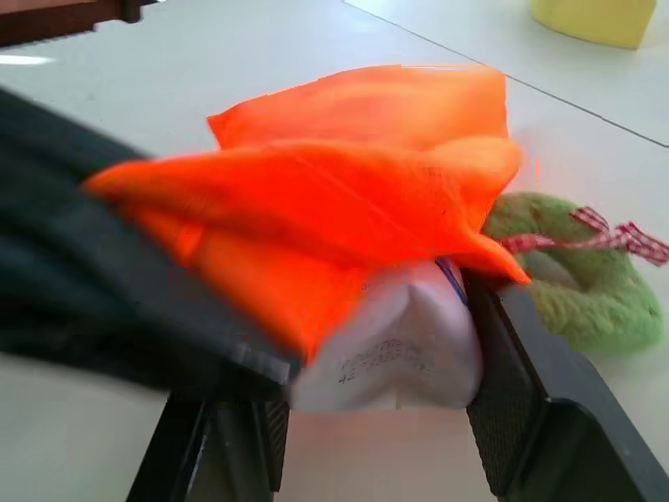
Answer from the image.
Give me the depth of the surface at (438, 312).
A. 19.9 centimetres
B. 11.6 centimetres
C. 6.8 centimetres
C. 6.8 centimetres
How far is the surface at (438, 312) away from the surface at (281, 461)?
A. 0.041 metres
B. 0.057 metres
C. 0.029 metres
A. 0.041 metres
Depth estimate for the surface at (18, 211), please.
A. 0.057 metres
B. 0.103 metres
A. 0.057 metres
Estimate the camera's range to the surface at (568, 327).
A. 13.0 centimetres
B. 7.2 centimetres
A. 13.0 centimetres
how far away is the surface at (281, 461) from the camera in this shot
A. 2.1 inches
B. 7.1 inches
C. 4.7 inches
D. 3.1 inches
D. 3.1 inches
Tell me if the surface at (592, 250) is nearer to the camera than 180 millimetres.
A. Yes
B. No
A. Yes
